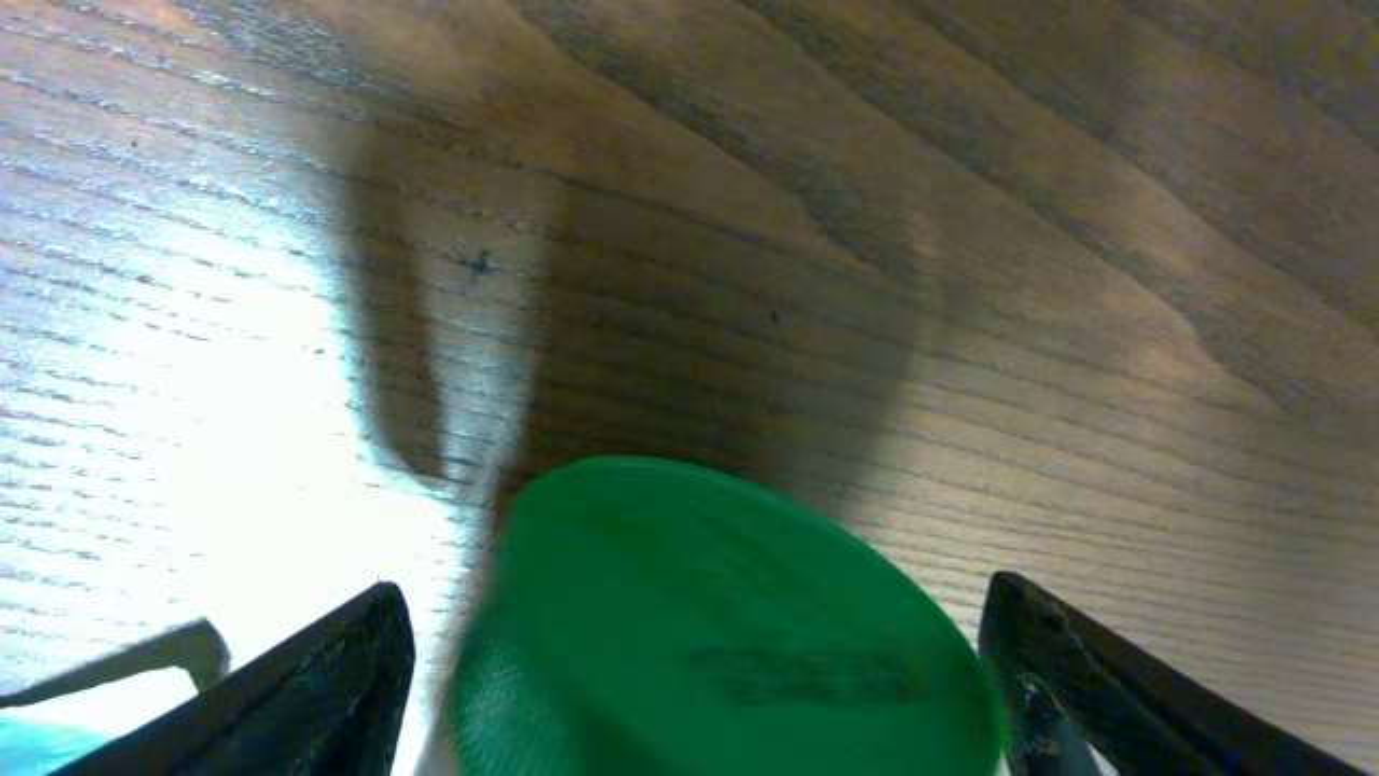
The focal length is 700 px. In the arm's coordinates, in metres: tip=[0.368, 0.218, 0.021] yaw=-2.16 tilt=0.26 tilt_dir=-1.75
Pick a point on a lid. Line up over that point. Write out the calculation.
Lid: at (720, 624)
Spot straight below the gripper: (642, 527)
Error right in the picture ≈ 0.002 m
Error up in the picture ≈ 0.011 m (measured in the arm's xy plane; from this camera angle, the point appears below the landing spot)
Picture right, in the arm's axes = (cos(yaw), sin(yaw)) = (cos(-2.16), sin(-2.16)) = (-0.556, -0.831)
Picture up, in the arm's axes = (-sin(yaw), cos(yaw)) = (0.831, -0.556)
Move = error right * picture right + error up * picture up = 0.002 * (-0.556, -0.831) + 0.011 * (0.831, -0.556) = (0.008, -0.008) m
Goal = tip + move = (0.368, 0.218) + (0.008, -0.008) = (0.376, 0.210) m
Distance to move = sqrt(0.008^2 + (-0.008)^2) = 0.011 m
Lined up before moving (within 0.02 m)? 0.011 < 0.02, so yes
